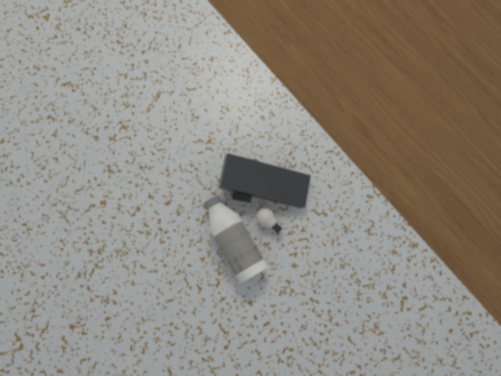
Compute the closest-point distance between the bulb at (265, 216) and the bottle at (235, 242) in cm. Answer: 2.4
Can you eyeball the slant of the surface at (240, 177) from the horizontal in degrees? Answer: 16
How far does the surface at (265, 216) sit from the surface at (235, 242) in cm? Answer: 7.1
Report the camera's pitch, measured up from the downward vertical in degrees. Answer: 11
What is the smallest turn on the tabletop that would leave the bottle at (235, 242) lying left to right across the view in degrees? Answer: 60
